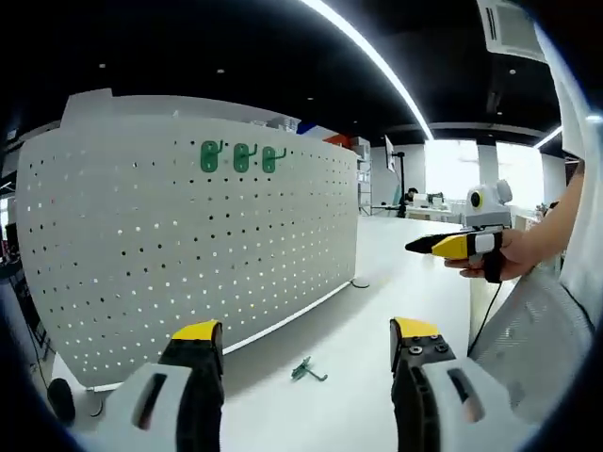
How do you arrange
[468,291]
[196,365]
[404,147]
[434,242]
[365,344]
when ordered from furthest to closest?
1. [404,147]
2. [468,291]
3. [365,344]
4. [434,242]
5. [196,365]

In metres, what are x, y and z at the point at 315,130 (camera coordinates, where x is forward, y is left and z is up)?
(3.961, -0.241, 2.168)

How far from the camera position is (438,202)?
3.349 metres

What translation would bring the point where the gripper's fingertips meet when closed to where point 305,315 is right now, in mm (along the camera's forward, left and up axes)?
(280, -6, -135)

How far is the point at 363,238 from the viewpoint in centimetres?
109.1

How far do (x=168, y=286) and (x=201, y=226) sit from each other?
0.094 m

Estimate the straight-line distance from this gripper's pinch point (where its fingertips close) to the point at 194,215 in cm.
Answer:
19.0

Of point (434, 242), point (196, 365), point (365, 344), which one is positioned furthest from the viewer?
point (365, 344)

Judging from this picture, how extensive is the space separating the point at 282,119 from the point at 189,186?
299.6 centimetres

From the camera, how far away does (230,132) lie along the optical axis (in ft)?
0.817

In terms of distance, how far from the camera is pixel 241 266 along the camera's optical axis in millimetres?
294

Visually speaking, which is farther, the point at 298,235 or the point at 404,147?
the point at 404,147

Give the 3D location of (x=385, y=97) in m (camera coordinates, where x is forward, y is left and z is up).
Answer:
(2.882, -1.521, 2.466)

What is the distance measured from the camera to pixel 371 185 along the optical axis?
5.216 meters

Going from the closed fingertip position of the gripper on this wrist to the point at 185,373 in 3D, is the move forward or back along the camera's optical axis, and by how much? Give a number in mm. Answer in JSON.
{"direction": "back", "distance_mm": 76}

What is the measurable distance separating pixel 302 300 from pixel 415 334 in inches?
13.93

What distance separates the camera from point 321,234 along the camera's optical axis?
0.430m

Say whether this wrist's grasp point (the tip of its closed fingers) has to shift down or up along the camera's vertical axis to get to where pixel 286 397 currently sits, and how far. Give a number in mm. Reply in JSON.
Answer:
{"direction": "down", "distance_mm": 175}

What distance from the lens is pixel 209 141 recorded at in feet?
0.755

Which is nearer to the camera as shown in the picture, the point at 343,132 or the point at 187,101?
the point at 187,101

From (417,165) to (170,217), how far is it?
19.902 feet

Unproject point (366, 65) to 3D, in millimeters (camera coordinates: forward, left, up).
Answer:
(2000, -876, 2327)

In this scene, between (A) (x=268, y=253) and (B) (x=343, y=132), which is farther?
(B) (x=343, y=132)

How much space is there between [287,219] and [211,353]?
29.3cm

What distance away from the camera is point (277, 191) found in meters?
0.329

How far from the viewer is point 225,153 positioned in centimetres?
25.1

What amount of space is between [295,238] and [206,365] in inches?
12.40
